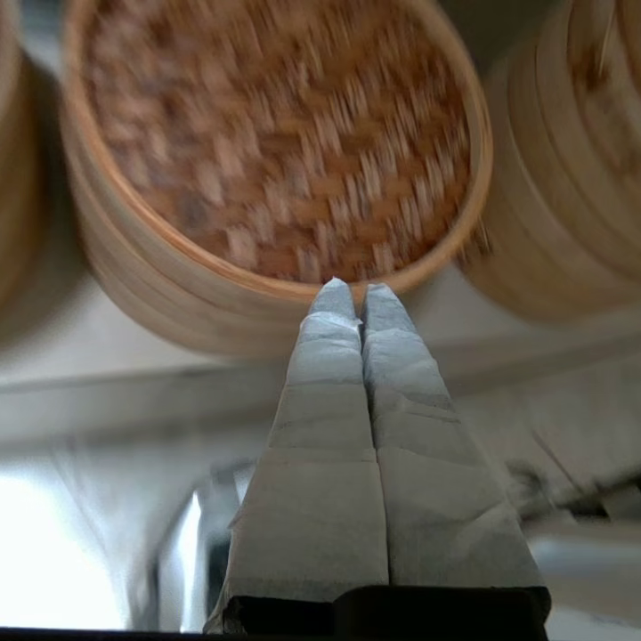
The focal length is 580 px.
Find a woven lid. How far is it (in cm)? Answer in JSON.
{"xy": [279, 103], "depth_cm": 34.7}
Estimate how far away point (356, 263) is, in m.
0.344
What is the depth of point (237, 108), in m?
0.337
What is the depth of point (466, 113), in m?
0.393
